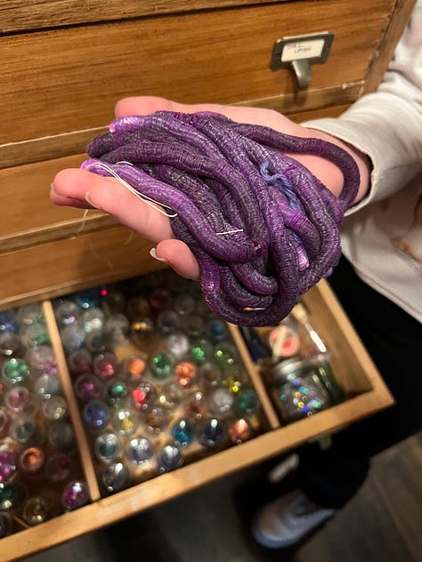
1. How far off is the white sneaker at pixel x=288, y=520 from whoever took this picture? No need to be exact.
0.95 meters
